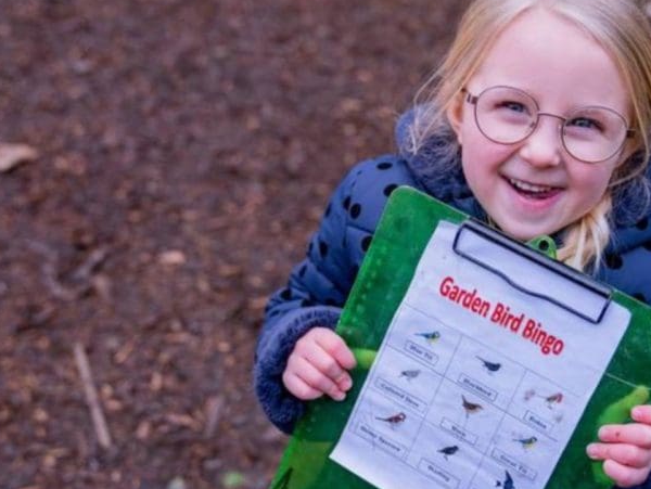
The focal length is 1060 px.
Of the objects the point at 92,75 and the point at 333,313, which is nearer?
the point at 333,313

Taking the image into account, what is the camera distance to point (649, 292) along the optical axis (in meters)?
1.64

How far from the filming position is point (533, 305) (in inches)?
56.0

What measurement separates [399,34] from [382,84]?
1.52 ft

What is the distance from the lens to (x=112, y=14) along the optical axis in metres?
4.90

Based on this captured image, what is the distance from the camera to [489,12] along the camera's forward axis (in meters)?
1.61

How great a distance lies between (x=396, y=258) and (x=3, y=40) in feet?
11.8

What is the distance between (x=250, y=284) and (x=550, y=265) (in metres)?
2.35

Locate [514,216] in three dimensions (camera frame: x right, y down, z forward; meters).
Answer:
(0.28, -0.04, 1.55)

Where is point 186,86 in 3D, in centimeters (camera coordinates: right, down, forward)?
(-60, -68, 452)

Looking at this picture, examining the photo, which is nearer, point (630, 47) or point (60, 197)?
point (630, 47)

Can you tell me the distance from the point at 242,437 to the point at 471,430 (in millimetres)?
1780

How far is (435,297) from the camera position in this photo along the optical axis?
4.87 feet

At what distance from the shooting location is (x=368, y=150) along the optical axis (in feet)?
14.3

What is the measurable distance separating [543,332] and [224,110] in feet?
10.4

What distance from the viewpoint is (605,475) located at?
57.1 inches

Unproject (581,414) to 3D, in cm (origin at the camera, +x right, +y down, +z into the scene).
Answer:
(35, 23, 144)

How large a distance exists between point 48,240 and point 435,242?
98.0 inches

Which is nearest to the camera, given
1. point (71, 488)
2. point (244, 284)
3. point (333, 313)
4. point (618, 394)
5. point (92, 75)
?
point (618, 394)

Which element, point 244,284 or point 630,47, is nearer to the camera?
point 630,47

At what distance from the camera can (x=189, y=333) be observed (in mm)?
3466

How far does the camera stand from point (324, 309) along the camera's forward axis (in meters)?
1.72

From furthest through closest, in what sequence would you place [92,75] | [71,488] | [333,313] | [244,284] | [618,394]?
[92,75] > [244,284] > [71,488] > [333,313] > [618,394]
